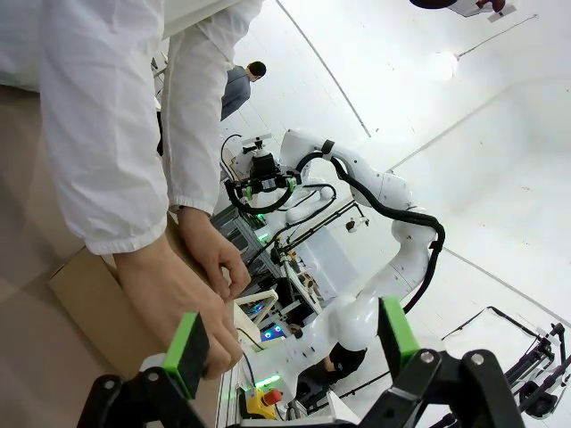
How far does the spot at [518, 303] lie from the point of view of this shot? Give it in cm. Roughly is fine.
235 centimetres.

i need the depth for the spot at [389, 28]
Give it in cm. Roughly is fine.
372 centimetres.

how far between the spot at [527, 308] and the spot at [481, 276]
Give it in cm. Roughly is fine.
76 centimetres.

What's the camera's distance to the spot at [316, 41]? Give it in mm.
3721 millimetres.

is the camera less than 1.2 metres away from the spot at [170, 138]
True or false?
True.

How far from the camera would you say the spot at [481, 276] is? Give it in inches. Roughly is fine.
117 inches.

